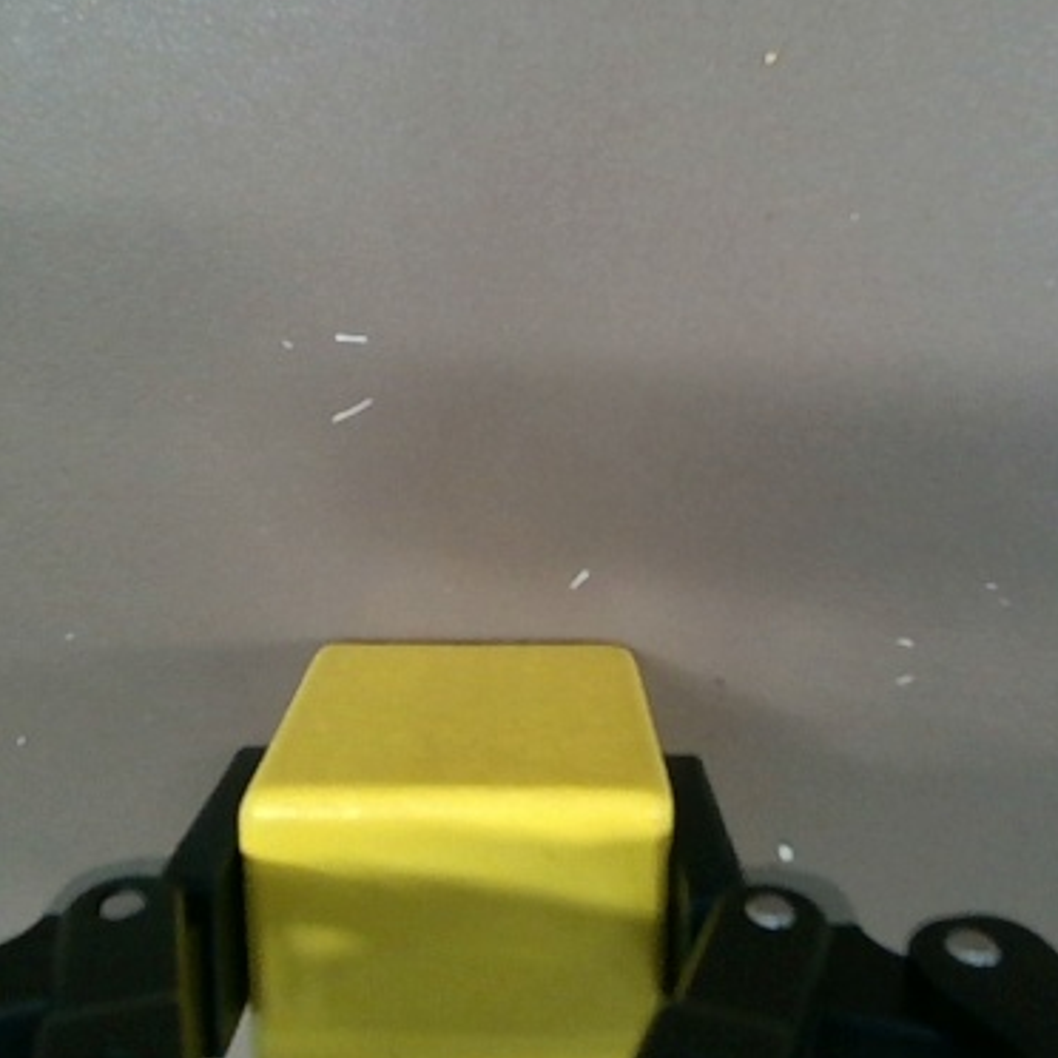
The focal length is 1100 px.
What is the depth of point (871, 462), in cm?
16.2
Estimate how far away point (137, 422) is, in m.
0.162
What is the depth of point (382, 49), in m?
0.150
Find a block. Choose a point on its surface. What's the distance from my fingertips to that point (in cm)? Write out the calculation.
Where the fingertips would meet: at (478, 814), depth ≈ 16.4 cm
Block: at (462, 826), depth ≈ 12.9 cm
Forward = object depth - fingertip depth = 12.9 - 16.4 = -3.5 cm
Right of the fingertips ≈ 0.0 cm
Down from the fingertips ≈ -1.1 cm
Distance = √(forward² + right² + down²) = √((-3.5)² + 0.0² + (-1.1)²) = 3.7 cm
